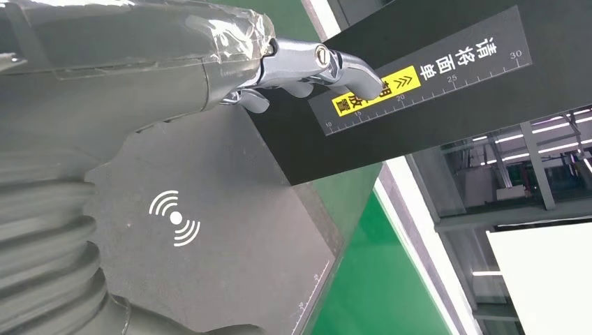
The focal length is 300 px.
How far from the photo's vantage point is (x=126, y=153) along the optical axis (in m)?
0.263

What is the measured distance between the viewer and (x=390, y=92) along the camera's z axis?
0.300m
